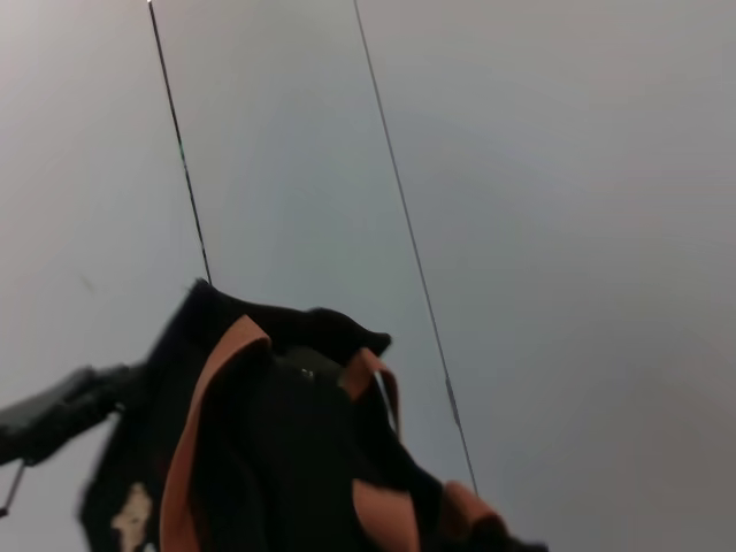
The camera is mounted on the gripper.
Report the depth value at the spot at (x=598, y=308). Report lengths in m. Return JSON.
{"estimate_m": 0.549}

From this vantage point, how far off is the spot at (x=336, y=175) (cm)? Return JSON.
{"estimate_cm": 73.9}

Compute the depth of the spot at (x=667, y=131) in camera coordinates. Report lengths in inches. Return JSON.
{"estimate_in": 20.0}

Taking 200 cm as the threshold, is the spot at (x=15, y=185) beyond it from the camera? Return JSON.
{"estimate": false}

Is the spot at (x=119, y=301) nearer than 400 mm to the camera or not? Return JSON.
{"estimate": false}

